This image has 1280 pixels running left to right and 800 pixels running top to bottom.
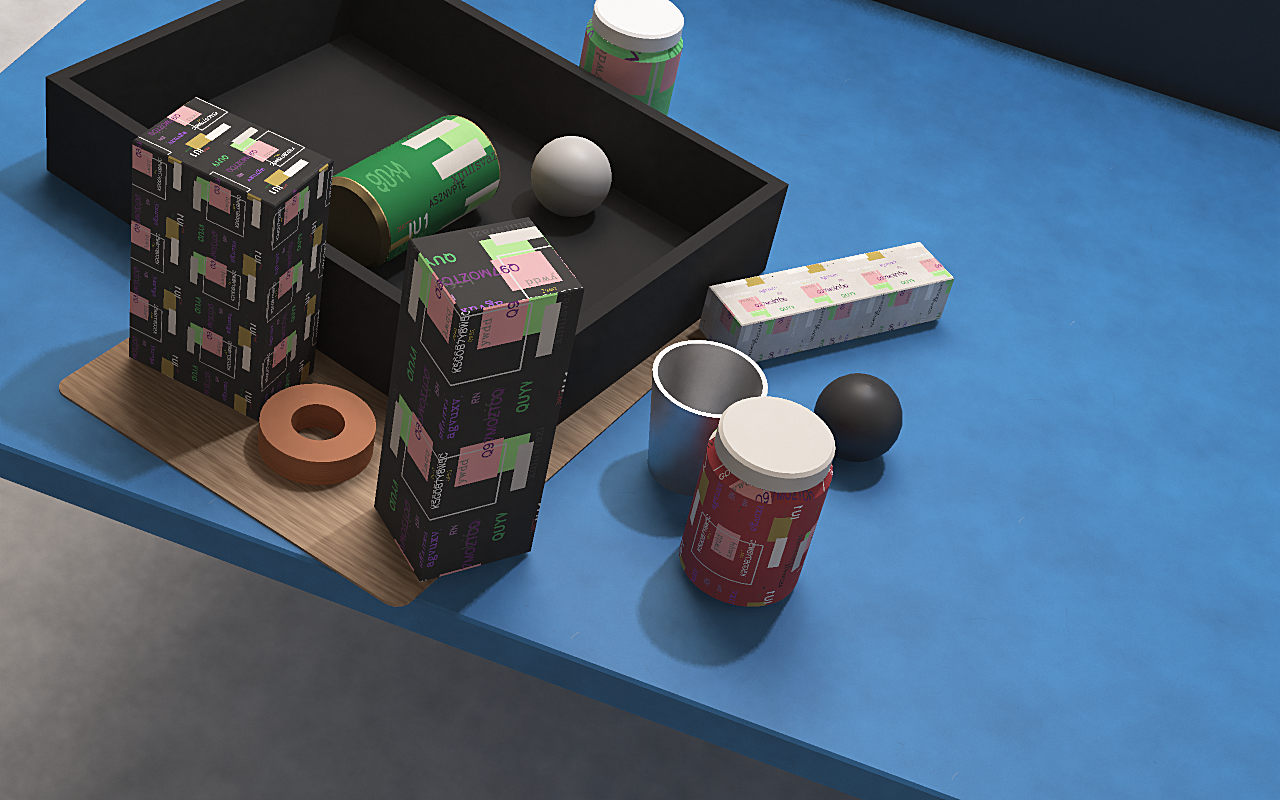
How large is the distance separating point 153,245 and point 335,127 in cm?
31.0

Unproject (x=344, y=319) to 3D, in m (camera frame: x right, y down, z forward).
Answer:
(-0.183, -0.050, 1.254)

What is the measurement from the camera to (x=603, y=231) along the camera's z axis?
1.43 m

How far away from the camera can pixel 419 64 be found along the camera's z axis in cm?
153.3

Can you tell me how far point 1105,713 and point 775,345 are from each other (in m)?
0.34

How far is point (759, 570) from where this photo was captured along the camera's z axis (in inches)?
45.57

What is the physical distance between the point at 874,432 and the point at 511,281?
12.33 inches

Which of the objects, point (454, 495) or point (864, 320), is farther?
point (864, 320)

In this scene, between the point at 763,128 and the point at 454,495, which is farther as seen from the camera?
the point at 763,128

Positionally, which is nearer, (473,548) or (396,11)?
(473,548)

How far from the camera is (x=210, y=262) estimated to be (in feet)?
3.83

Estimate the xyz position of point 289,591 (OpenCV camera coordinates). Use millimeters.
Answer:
(-344, 188, 1981)

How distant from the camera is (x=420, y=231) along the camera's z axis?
1.34 m

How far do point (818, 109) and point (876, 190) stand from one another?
0.357 feet

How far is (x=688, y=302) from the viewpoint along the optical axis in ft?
4.42

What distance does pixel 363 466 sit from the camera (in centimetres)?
120.8

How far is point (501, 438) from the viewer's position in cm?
110.2
